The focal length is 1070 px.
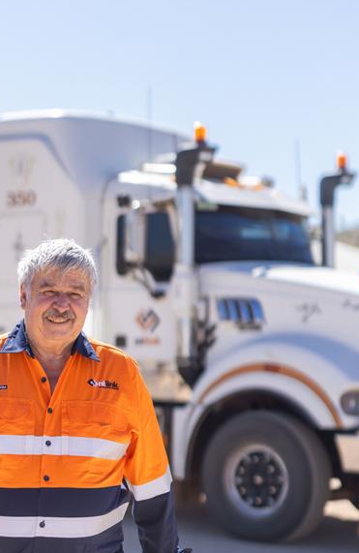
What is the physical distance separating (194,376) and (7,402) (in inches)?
217

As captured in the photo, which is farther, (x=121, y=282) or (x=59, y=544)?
(x=121, y=282)

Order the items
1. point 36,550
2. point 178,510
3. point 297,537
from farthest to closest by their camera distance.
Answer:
point 178,510 > point 297,537 > point 36,550

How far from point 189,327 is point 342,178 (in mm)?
2452

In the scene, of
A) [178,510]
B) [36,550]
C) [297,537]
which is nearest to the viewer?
[36,550]

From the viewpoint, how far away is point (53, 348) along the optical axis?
302cm

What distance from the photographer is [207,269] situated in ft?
28.0

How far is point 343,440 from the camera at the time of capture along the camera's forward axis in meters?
7.58

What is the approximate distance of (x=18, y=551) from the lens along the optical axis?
2.83 metres

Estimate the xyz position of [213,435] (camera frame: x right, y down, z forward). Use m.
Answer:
(0.26, 1.23, 8.38)

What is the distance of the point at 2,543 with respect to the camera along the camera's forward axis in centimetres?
285

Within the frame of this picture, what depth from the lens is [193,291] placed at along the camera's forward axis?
8.38 metres

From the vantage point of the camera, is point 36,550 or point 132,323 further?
point 132,323

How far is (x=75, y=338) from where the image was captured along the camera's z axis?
3.05 meters

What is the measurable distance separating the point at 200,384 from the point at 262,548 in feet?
4.21

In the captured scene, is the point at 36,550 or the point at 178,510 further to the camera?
the point at 178,510

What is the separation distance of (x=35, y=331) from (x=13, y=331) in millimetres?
145

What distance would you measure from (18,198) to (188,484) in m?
2.85

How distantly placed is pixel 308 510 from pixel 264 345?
4.01 ft

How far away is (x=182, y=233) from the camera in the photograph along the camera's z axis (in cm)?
836

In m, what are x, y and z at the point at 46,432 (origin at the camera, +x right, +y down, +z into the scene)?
(-0.35, 0.41, 2.89)

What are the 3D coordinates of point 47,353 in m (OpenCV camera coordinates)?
(-0.37, 0.22, 3.05)

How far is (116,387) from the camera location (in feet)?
9.95
